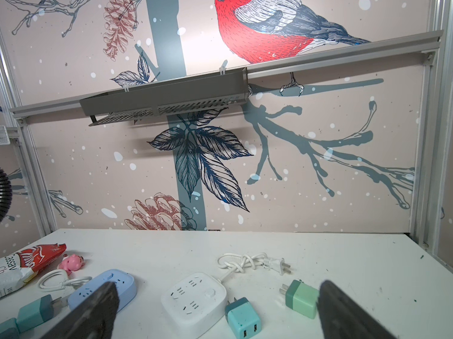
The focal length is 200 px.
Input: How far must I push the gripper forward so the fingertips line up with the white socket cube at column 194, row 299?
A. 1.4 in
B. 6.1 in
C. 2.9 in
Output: B
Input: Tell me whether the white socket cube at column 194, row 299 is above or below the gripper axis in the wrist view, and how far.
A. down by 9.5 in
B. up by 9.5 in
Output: A
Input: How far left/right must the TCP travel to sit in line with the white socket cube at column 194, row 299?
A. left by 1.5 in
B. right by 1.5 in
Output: A
